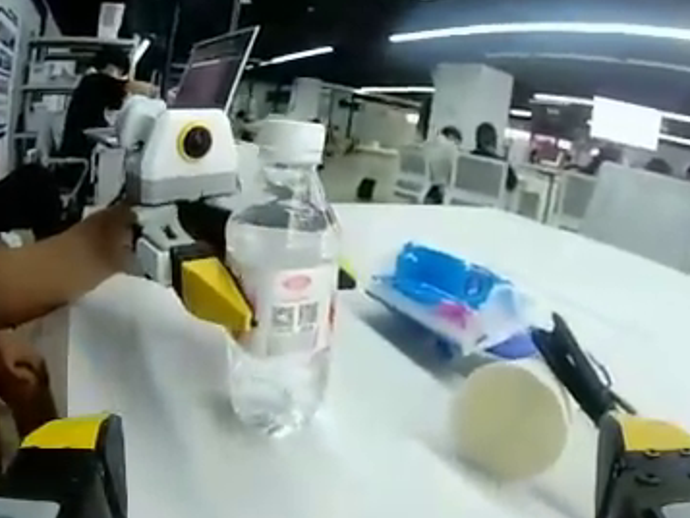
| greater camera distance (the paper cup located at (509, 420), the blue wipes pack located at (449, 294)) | blue wipes pack |
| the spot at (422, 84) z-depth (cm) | 514.5 |
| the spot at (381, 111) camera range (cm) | 546.9 |
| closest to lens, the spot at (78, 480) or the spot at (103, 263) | spot at (78, 480) |
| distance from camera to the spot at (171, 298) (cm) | 38.9 |
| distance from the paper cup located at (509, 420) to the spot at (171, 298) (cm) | 32.9 |
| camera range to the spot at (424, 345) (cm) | 37.0 |
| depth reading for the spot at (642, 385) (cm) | 30.9 |
